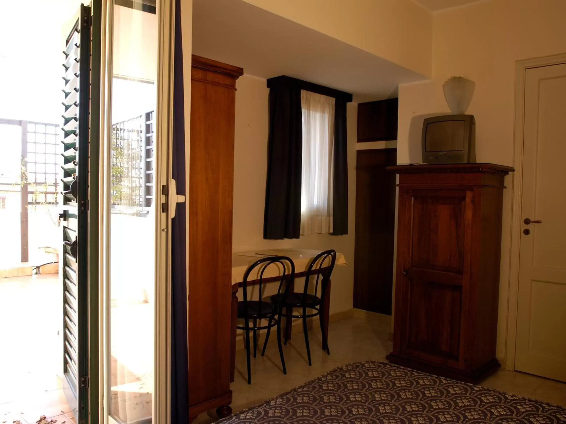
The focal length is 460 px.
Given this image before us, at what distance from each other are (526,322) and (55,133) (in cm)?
717

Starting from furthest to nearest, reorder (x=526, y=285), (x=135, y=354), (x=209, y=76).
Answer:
(x=526, y=285), (x=209, y=76), (x=135, y=354)

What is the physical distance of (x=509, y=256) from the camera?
347 cm

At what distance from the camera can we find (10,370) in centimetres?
316

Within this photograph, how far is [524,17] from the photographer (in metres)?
3.40

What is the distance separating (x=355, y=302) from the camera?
16.3 feet

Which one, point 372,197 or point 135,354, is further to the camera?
point 372,197

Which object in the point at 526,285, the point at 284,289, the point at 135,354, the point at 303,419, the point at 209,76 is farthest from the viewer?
the point at 284,289

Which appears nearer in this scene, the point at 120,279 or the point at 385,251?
the point at 120,279

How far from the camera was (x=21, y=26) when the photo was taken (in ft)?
10.9

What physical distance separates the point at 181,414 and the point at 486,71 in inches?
129

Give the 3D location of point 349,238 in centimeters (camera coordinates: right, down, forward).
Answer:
(71, 28, 492)

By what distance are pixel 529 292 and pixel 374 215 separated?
5.66 feet

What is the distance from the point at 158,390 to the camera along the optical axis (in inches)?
60.2

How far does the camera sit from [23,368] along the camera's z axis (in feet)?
10.5

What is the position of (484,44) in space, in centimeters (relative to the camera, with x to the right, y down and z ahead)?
(156, -130, 358)

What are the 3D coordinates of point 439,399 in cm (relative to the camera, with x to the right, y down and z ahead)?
(52, 63, 153)

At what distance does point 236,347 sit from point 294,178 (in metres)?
1.52

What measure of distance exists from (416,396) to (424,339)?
188cm

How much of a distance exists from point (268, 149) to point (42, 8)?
2.00 meters

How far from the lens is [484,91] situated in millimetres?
3589

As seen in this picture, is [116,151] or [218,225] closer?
[116,151]

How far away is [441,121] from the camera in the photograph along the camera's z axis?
11.1ft
